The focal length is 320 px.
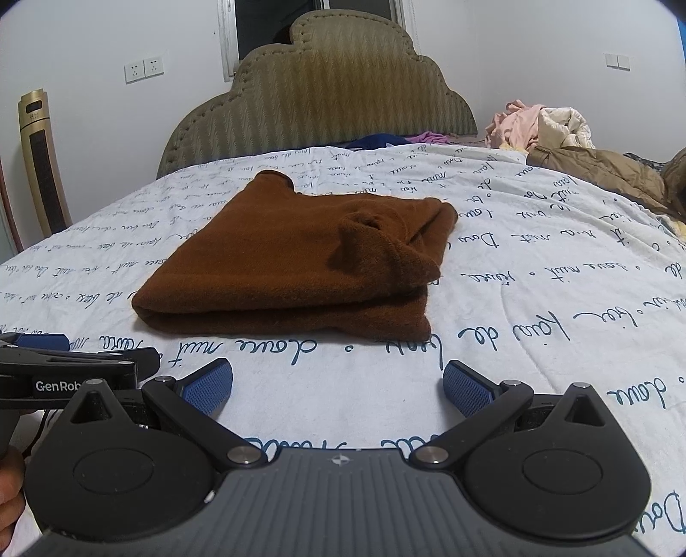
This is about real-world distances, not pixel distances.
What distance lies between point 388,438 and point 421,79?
6.869ft

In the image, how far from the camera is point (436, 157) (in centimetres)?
62.2

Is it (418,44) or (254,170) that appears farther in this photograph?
(418,44)

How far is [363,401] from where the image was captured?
0.460 feet

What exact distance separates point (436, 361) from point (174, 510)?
0.473 ft

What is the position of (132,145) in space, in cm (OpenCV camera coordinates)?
(-85.9, -58.8, 104.5)

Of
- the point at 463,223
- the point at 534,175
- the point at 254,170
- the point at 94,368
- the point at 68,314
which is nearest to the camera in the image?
the point at 94,368

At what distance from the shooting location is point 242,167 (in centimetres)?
69.7

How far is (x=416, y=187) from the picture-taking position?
44.9cm

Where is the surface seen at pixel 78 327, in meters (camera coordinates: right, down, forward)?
(-0.219, 0.035, 0.204)

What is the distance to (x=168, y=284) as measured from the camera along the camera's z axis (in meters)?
0.190

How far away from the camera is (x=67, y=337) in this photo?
0.190m

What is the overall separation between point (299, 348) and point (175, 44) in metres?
1.500

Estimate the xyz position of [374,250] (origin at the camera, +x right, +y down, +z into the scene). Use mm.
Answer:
(20, -19, 168)

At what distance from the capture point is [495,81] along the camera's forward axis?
174.8 centimetres

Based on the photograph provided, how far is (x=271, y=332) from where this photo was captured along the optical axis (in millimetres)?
184

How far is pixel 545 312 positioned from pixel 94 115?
1525 millimetres

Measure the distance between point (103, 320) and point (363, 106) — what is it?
1670 millimetres

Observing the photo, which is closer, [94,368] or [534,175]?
[94,368]

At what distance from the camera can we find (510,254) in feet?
0.816

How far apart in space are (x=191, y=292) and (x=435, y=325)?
0.150 meters

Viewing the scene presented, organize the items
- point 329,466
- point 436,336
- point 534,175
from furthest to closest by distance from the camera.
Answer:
1. point 534,175
2. point 436,336
3. point 329,466

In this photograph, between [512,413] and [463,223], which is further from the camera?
[463,223]
